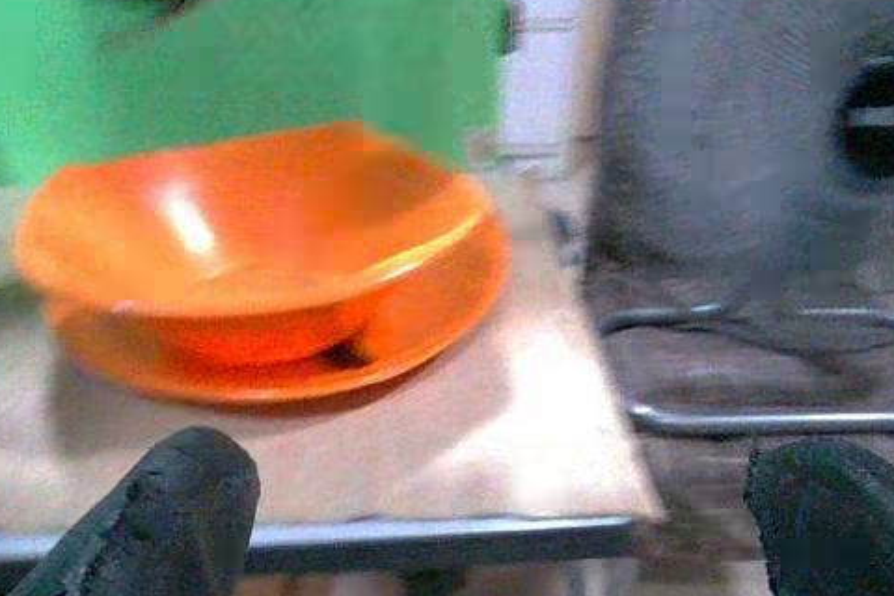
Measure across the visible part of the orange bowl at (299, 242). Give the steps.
Physical size ≈ 17.9 cm
Opposite edges: (31, 284), (488, 214)
Size in the image = √((488 − 31)² + (284 − 214)²) = 462 px
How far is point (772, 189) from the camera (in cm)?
62.2
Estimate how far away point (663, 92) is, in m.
0.609
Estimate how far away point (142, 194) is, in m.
0.372
